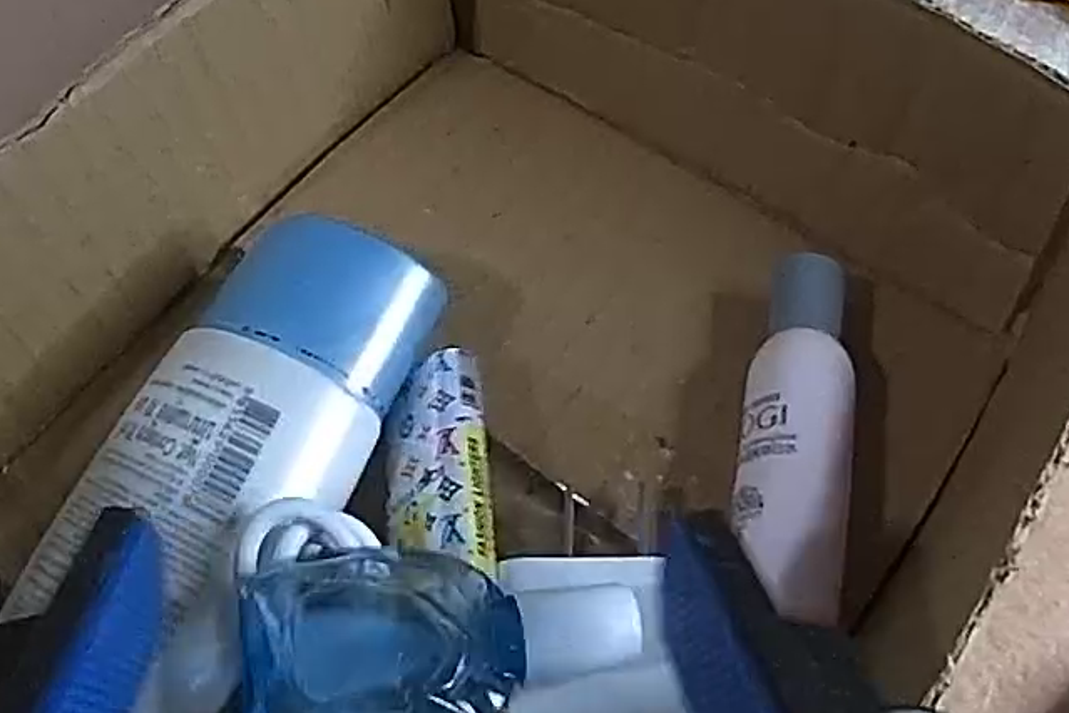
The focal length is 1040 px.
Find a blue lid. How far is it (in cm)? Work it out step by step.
Position in the image: (315, 288)
Edge pixels: (243, 258), (422, 348)
Size in the image = √((422 - 243)² + (348 - 258)²) = 200 px
True size ≈ 3.8 cm
Distance from the camera = focal length × true size / size in the image = 1040 × 3.8 / 200 = 19.8 cm
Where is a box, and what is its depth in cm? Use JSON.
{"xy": [593, 101], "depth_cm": 23.5}
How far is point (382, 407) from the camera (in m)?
0.18
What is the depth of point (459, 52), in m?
0.26
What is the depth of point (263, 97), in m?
0.22
